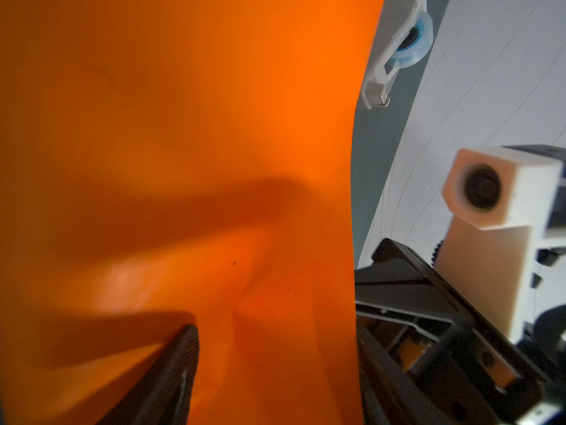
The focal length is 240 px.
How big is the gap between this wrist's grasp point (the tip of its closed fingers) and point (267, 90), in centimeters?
8.7

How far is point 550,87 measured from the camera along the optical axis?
18.96 inches

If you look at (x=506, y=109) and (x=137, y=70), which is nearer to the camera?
(x=137, y=70)

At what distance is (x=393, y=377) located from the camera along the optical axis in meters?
0.07

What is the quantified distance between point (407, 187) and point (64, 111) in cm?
70.5

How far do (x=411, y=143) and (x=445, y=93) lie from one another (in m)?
0.12

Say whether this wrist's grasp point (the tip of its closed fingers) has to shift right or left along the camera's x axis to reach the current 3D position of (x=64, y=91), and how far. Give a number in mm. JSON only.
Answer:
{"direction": "left", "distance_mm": 41}

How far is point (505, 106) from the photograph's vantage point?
1.706ft

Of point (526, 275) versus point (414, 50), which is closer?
point (526, 275)

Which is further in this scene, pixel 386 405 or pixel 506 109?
pixel 506 109

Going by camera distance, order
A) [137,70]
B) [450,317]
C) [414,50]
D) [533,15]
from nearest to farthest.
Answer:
1. [137,70]
2. [450,317]
3. [414,50]
4. [533,15]

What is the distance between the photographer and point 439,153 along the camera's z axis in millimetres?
596

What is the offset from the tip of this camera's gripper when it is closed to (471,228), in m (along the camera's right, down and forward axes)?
(0.095, -0.041, 0.023)

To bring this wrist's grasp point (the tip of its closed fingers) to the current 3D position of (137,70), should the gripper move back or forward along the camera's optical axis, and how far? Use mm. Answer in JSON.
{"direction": "back", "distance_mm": 45}

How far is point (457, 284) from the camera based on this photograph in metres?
0.13

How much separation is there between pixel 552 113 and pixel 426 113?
8.47 inches

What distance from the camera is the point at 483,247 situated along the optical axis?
0.11 meters

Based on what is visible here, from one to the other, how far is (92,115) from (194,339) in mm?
78

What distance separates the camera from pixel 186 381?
8.4 cm

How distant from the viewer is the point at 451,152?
58.2 cm

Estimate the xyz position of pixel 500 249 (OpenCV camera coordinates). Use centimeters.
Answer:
(9.4, 1.5, 10.7)

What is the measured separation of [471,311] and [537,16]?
26.81 inches

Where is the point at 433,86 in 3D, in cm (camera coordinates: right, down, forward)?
(36.4, -28.6, 58.6)

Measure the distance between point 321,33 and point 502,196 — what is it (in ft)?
0.29

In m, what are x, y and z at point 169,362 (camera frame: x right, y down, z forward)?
(-0.035, 0.043, 0.073)

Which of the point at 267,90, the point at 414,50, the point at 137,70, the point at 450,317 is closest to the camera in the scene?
the point at 137,70

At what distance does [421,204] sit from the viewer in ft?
2.07
